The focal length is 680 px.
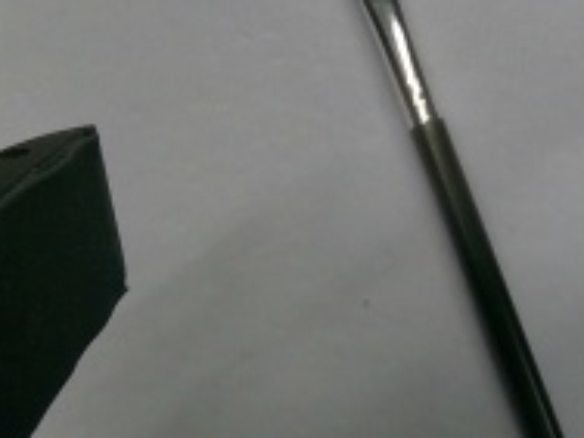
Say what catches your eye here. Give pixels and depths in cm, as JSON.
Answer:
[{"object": "makeup brush", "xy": [479, 299], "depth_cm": 13.8}]

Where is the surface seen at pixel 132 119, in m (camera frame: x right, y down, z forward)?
(-0.033, -0.021, 0.149)

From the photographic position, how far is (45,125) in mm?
150

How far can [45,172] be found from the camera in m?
0.081

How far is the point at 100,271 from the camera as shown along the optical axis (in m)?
0.092

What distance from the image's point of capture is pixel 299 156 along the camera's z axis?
0.475ft

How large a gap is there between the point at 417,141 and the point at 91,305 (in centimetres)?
7.9

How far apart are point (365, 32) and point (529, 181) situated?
0.157ft

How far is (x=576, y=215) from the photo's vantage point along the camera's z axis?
0.454ft

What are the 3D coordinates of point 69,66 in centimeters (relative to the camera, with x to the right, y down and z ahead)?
(-4.6, -3.2, 15.1)

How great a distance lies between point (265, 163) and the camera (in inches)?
5.72

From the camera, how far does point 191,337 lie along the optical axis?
0.473 ft

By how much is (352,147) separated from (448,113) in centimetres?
2.2

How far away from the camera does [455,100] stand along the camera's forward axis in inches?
5.60
